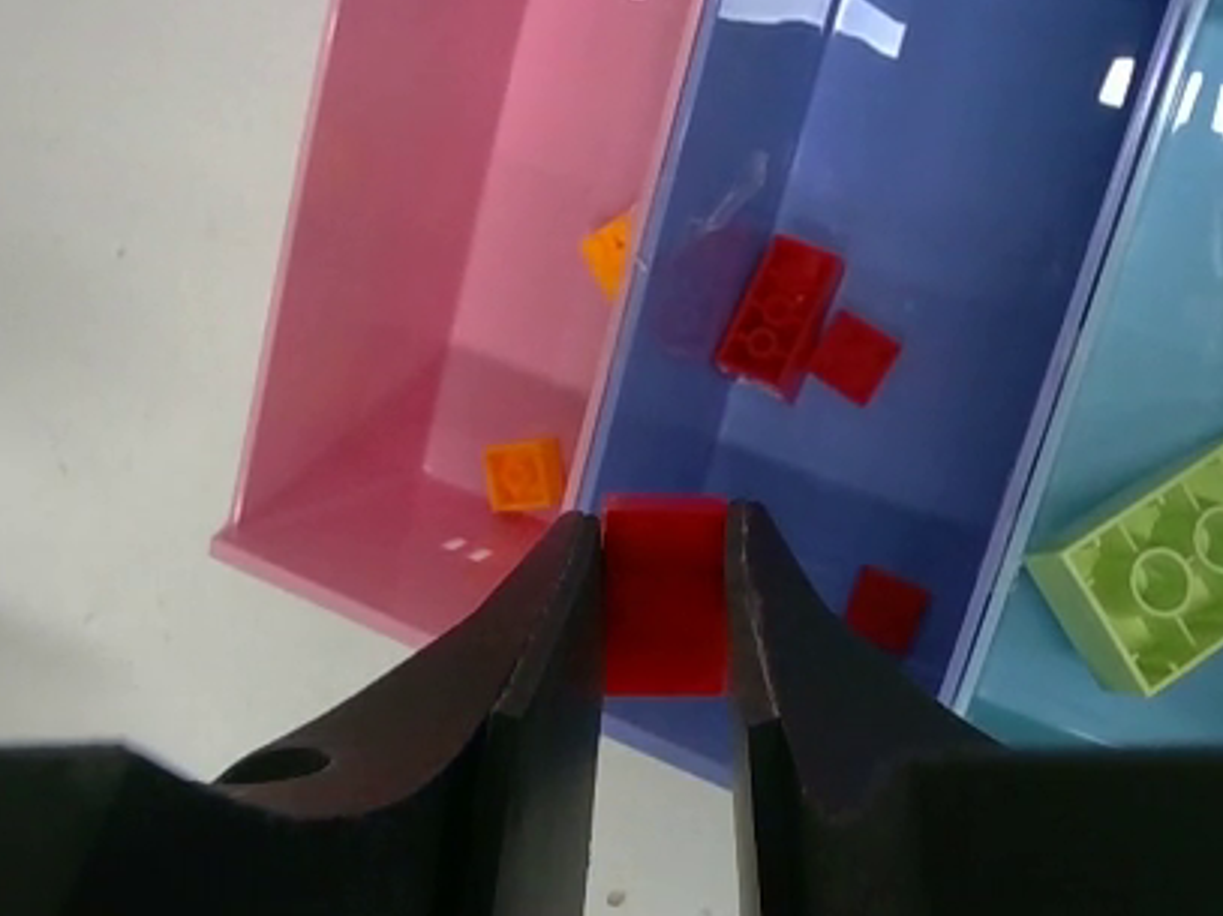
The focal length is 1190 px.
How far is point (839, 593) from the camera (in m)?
0.274
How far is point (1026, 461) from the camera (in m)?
0.191
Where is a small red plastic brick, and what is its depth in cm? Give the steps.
Position in the image: (854, 355)
Edge pixels: (833, 389), (873, 325)
Size in the image = sqrt((873 - 833)**2 + (389 - 325)**2) = 75 px
Real size ~ 1.7 cm
Distance = focal length * real size / size in the image = 1190 * 1.7 / 75 = 27.0 cm
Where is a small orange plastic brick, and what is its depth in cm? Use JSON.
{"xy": [527, 470], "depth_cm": 28.8}
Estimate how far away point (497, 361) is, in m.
0.296
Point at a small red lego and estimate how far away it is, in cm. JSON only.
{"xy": [887, 605], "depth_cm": 26.8}
